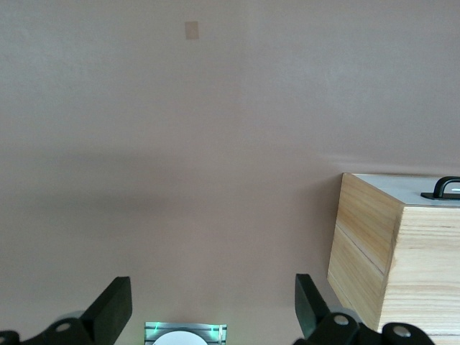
Say someone nudges the box at (393, 272) straight toward the middle of the picture. Would it slide left or right?
a) left
b) right
=> a
If you stood behind the camera looking the way it points, which hand would be on the side of the handle at (438, 193): right or left?
a) right
b) left
=> a
Nudging the box at (393, 272) so it sits nearer the image's vertical centre line means moving it which way, left or right?
a) right
b) left
=> b
